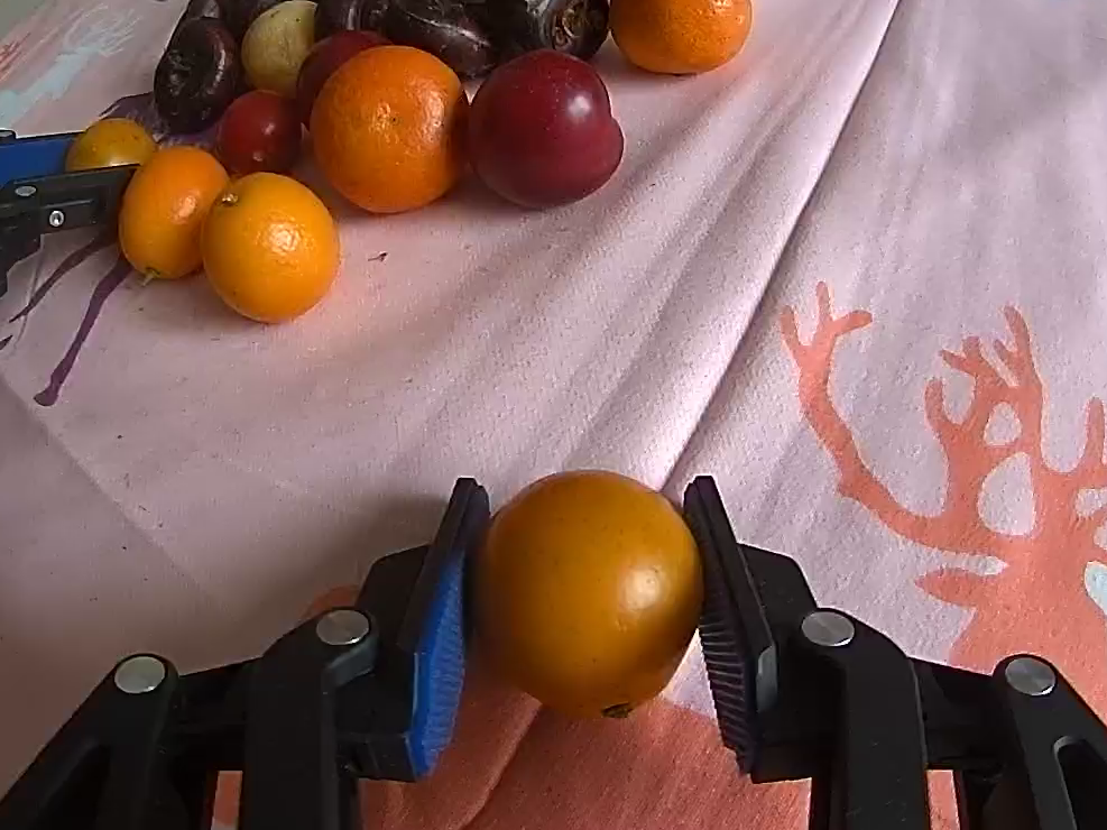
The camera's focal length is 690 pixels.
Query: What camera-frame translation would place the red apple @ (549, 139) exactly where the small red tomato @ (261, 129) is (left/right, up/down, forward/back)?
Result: left 94 mm, then up 17 mm, then forward 33 mm
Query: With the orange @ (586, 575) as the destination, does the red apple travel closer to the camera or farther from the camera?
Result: closer
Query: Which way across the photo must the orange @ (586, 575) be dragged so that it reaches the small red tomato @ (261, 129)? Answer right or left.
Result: left
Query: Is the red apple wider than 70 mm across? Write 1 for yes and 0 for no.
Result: 0
